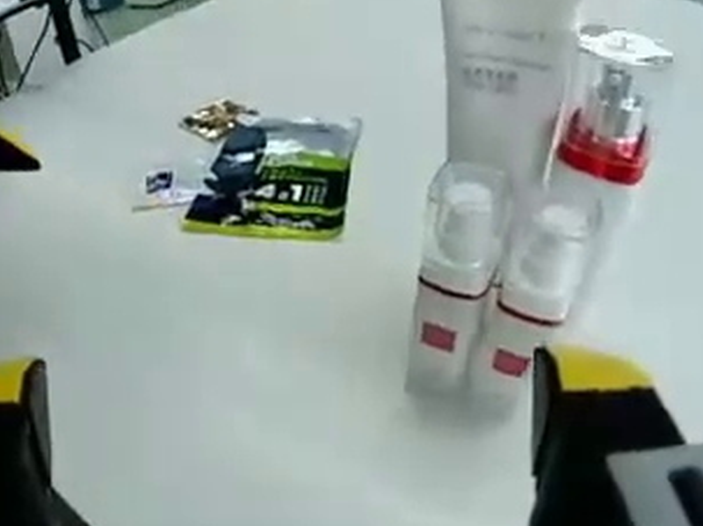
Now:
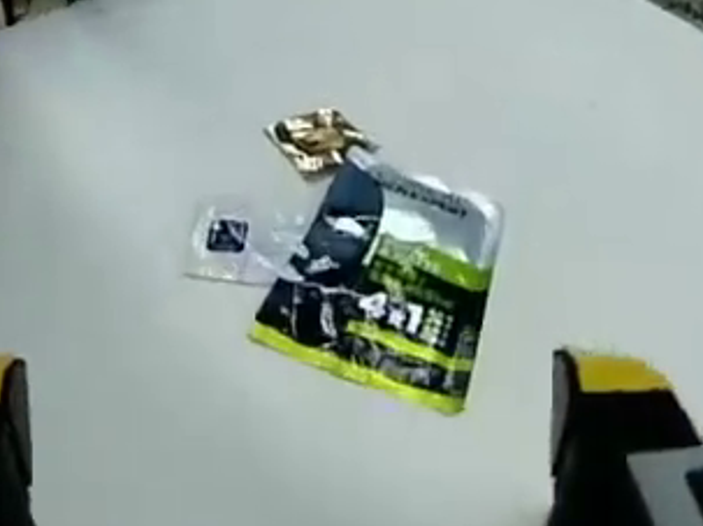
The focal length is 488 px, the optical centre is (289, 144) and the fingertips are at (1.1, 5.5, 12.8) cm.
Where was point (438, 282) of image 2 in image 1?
[312, 170]
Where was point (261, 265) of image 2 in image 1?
[183, 193]
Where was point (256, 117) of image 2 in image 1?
[169, 119]
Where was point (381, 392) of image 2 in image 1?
[281, 238]
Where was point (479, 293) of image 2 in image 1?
[343, 170]
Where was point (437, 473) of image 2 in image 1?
[332, 275]
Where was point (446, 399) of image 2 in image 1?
[329, 232]
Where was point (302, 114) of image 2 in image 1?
[204, 108]
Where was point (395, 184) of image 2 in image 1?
[274, 127]
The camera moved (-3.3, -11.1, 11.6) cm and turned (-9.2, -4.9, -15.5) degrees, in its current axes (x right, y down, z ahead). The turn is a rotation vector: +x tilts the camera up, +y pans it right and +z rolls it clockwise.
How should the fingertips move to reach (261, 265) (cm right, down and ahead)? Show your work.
Same point in image 1: (183, 193)
Lens distortion: small
Corrected for the turn = (183, 193) rotated by (9.2, 4.9, 15.5) degrees = (227, 91)
Parallax in y = 91 - 265 = -174 px
Pixels from centre = 91 - 144 = -53 px
Depth = (focal length · move down - pixels from centre · move ahead) / parallax = (488 · (-11.1) - (-53) · 11.6) / (-174) = (-5416.8 - (-614.8)) / (-174) = -4802 / (-174) = 27.6 cm
Right of the camera ≈ -1.6 cm
Down from the camera ≈ 7.0 cm
From the fingertips = (right, down, depth) - fingertips = (-1.6, 7.0, 27.6) - (1.1, 5.5, 12.8) = (-2.7, 1.5, 14.8) cm
Between the fingers? no
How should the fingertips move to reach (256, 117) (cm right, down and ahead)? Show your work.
Same point in image 1: (169, 119)
Lens distortion: small
Corrected for the turn = (169, 119) rotated by (9.2, 4.9, 15.5) degrees = (231, 15)
Parallax in y = 15 - 117 = -102 px
Pixels from centre = 15 - 144 = -129 px
Depth = (focal length · move down - pixels from centre · move ahead) / parallax = (488 · (-11.1) - (-129) · 11.6) / (-102) = (-5416.8 - (-1496.4)) / (-102) = -3920.4 / (-102) = 38.4 cm
Right of the camera = (x - centre x) · depth / focal length = (256 - 289) · 38.4 / 488 = -2.6 cm
Down from the camera = (y - centre y) · depth / focal length = (117 - 144) · 38.4 / 488 = -2.1 cm
From the fingertips = (right, down, depth) - fingertips = (-2.6, -2.1, 38.4) - (1.1, 5.5, 12.8) = (-3.7, -7.6, 25.6) cm
Between the fingers? no
